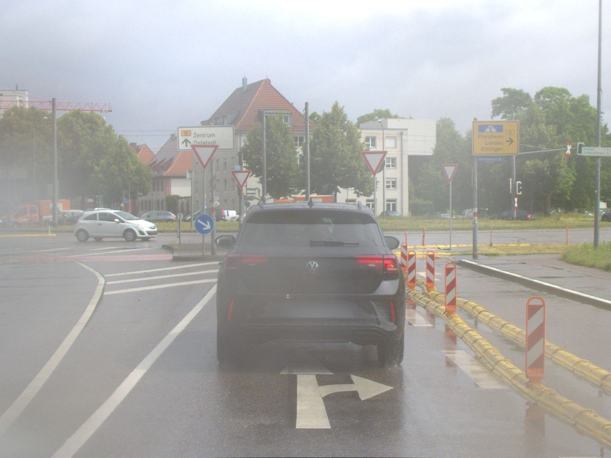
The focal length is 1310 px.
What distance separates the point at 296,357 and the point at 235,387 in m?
0.60

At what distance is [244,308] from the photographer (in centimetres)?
1172

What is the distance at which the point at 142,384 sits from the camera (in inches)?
440

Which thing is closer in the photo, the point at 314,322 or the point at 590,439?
the point at 590,439

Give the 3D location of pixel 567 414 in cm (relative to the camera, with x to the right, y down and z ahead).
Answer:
(201, 142, 1004)

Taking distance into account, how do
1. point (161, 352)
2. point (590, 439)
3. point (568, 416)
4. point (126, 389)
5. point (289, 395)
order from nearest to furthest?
point (590, 439), point (568, 416), point (126, 389), point (289, 395), point (161, 352)

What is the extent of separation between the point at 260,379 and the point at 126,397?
155 centimetres

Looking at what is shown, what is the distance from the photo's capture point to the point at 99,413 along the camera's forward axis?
9551 millimetres

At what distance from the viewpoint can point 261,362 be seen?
11612 mm

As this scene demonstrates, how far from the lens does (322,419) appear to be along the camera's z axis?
947 cm

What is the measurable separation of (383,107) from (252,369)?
31303 mm

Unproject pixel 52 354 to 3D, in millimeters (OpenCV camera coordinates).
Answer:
(-2609, 1287, 13529)

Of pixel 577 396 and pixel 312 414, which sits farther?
pixel 577 396

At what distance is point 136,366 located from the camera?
11.6 metres

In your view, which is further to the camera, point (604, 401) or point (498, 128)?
point (498, 128)

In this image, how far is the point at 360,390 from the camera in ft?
37.4

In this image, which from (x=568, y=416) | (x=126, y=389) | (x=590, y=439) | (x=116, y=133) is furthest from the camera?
(x=116, y=133)

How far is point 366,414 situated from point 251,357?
2179 mm

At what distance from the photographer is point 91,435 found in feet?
28.5

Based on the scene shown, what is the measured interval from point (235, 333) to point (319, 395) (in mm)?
1281

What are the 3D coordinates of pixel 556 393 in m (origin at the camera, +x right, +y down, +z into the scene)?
(1.97, 1.28, 10.26)

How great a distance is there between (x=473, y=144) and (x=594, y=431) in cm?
3390

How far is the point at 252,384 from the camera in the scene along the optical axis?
37.9ft
